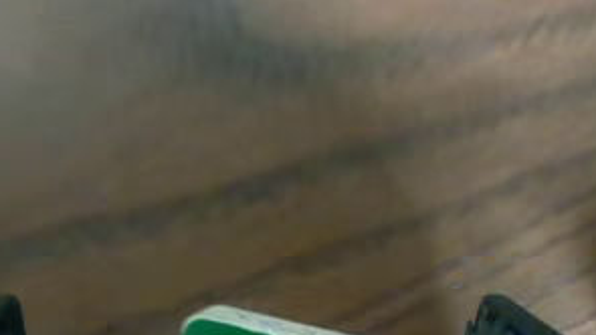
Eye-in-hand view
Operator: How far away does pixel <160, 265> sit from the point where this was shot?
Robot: 4.4 in
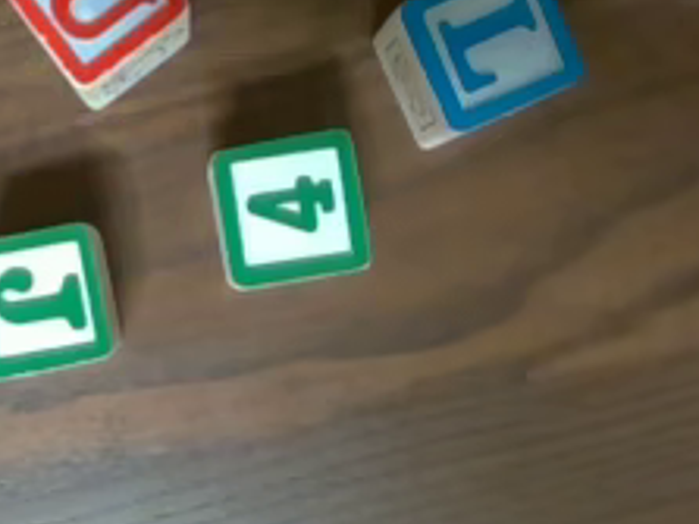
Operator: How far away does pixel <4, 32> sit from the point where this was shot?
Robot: 9.5 in
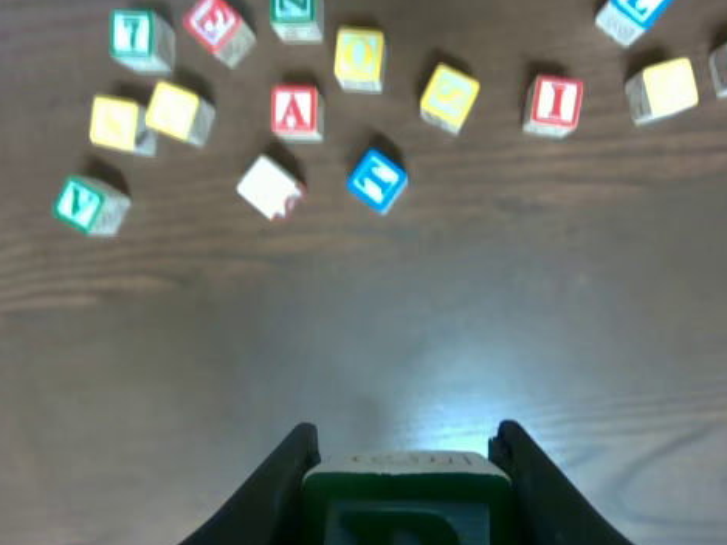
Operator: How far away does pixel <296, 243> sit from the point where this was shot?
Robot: 14.5 in
